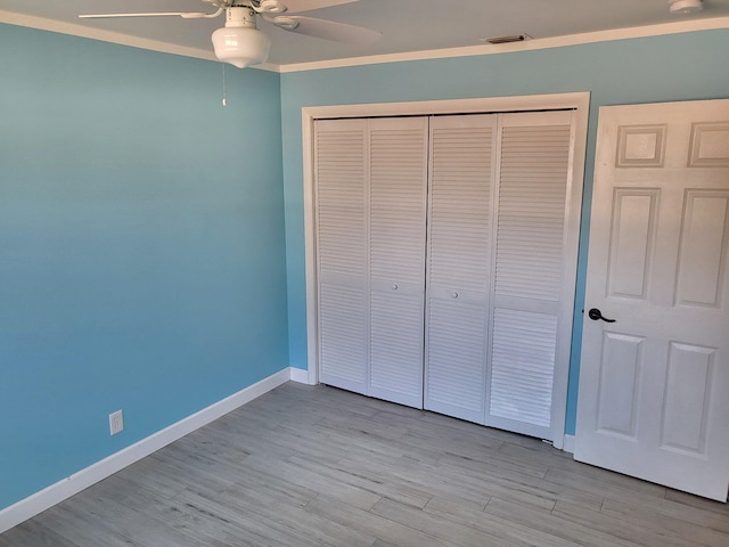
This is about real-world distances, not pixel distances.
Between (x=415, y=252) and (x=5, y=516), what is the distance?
259 cm

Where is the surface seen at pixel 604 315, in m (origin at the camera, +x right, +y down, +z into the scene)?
(1.28, 0.22, 2.87)

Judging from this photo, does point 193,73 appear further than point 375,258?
No

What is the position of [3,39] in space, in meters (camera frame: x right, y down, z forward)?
(-1.54, -1.00, 2.29)

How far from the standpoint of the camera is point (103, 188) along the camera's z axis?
273cm

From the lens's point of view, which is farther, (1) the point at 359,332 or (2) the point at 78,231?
(1) the point at 359,332

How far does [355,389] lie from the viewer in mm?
3979

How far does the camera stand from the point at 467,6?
2.19 meters

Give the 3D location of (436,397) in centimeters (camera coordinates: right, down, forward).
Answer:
(49, 84, 364)

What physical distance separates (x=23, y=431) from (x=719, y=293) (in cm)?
337

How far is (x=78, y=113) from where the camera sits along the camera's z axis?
2.59 m

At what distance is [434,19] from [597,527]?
8.11 ft

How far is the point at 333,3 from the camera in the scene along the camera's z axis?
176 cm

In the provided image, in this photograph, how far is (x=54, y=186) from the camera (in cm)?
252

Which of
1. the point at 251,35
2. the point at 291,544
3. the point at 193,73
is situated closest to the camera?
the point at 251,35

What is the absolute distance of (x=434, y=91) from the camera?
324cm

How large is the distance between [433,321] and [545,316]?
730 millimetres

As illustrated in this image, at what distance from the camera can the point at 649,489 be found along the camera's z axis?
2830 millimetres

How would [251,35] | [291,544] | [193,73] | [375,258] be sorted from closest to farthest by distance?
1. [251,35]
2. [291,544]
3. [193,73]
4. [375,258]

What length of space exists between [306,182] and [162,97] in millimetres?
1154

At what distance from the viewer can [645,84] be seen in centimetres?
266

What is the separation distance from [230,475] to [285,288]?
149 cm
